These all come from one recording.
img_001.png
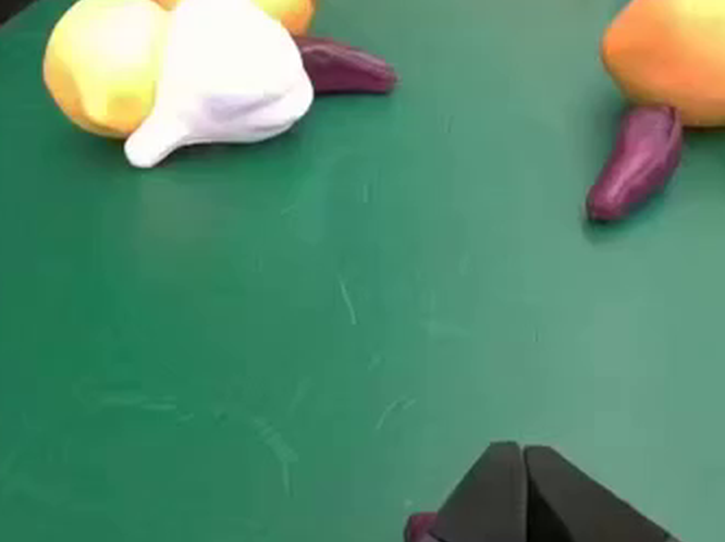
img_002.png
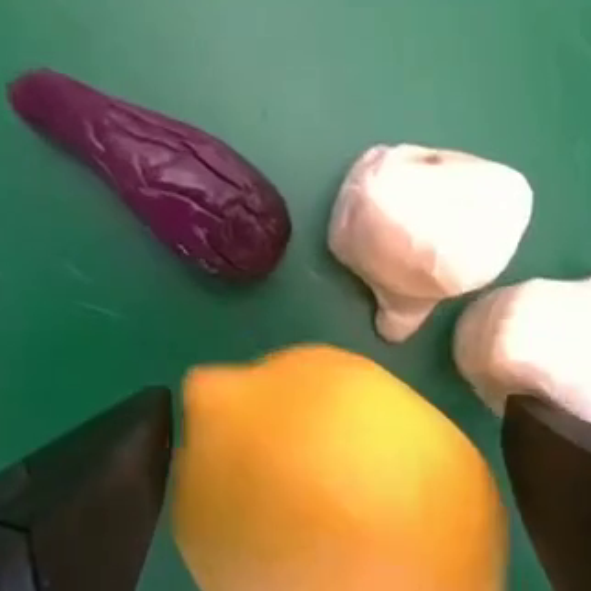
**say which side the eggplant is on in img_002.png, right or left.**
left

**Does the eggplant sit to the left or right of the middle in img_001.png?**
right

